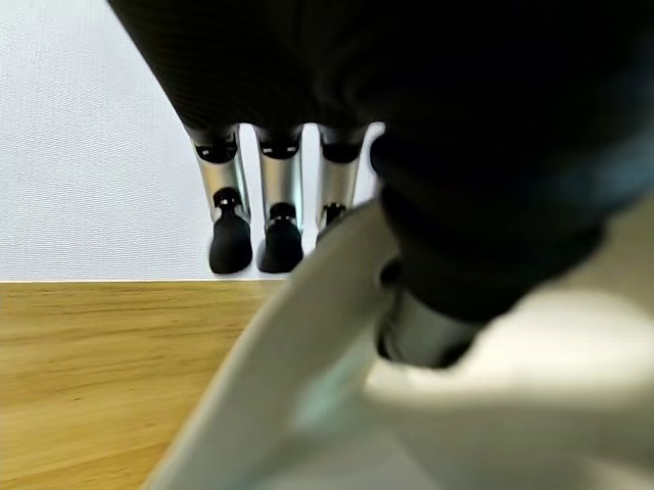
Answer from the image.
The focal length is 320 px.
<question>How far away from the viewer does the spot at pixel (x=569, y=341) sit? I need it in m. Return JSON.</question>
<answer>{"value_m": 0.089}</answer>
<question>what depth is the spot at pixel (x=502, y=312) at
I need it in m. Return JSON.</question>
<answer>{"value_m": 0.067}</answer>
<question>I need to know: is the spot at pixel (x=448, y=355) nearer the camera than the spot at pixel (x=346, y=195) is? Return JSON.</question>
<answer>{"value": true}</answer>
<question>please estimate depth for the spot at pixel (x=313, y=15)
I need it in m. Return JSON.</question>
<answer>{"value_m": 0.043}</answer>
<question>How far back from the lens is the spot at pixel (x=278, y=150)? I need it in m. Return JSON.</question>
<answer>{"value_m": 0.114}</answer>
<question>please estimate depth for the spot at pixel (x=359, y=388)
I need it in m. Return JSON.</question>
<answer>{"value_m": 0.086}</answer>
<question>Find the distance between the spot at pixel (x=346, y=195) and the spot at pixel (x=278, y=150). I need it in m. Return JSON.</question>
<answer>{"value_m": 0.030}</answer>
